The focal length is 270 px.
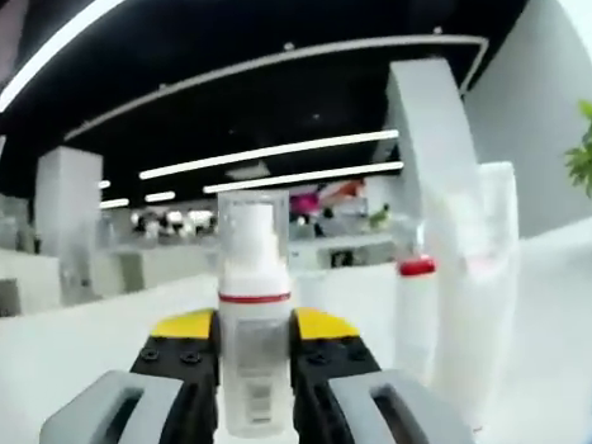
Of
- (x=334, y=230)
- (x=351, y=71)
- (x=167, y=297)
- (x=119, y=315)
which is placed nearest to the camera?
(x=119, y=315)

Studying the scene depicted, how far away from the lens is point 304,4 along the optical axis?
5.728 ft

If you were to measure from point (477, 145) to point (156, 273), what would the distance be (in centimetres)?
454.7

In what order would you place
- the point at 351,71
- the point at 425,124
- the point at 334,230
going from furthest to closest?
the point at 334,230 > the point at 351,71 > the point at 425,124

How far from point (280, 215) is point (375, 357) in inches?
10.80

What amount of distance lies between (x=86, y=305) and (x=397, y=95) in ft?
10.104

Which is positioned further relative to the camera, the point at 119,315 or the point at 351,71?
the point at 351,71

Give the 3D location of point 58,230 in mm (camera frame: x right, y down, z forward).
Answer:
(-3576, 244, 2943)

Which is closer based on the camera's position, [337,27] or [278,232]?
[278,232]

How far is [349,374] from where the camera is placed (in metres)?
0.067

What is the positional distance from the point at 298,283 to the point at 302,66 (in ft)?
8.642

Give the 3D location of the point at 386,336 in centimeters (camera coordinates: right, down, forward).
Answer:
(13.2, 16.4, 34.6)

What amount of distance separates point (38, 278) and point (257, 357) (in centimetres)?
205.9

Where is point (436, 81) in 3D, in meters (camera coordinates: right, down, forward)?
(1.562, -1.409, 2.302)

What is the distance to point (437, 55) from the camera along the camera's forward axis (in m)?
2.315

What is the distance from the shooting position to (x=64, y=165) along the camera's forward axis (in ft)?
10.307

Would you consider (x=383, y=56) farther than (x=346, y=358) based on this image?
Yes

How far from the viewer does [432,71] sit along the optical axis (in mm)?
2308

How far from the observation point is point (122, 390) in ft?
0.157

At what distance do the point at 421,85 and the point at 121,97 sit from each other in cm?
364.2

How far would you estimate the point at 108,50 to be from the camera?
1.843 metres

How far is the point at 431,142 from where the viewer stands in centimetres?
234.3

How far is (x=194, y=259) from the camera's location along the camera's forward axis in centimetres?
260.8
